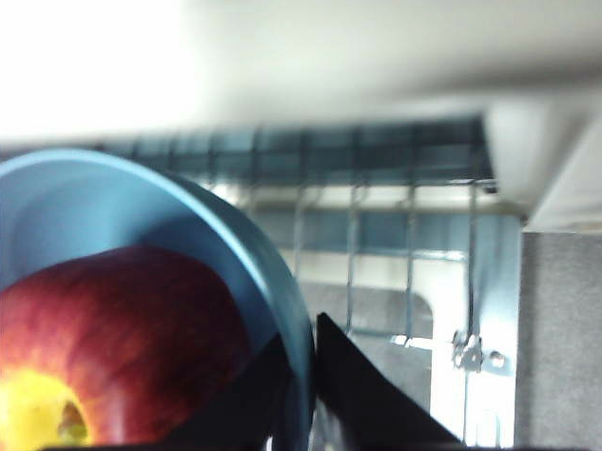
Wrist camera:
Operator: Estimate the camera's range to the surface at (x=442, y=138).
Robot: About 21.1 cm from the camera.
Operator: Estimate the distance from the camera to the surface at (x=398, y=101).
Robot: I'd say 9.9 cm.
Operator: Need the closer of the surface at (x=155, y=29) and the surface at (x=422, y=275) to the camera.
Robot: The surface at (x=155, y=29) is nearer.
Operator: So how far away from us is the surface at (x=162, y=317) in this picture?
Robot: I'd estimate 10.1 cm.
